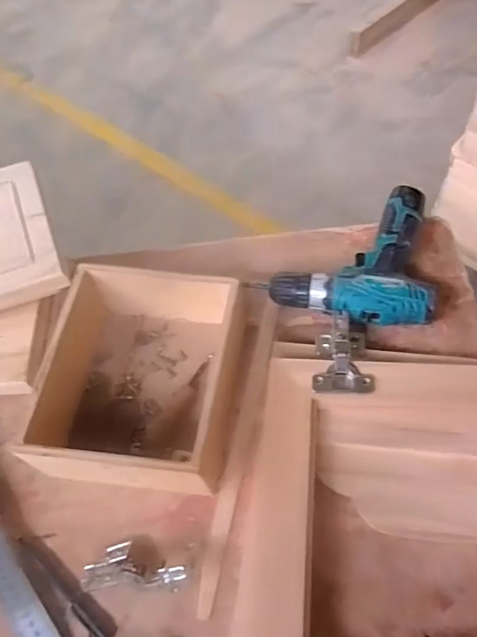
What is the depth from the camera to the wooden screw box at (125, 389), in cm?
51.9
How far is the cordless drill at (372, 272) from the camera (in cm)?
60.6
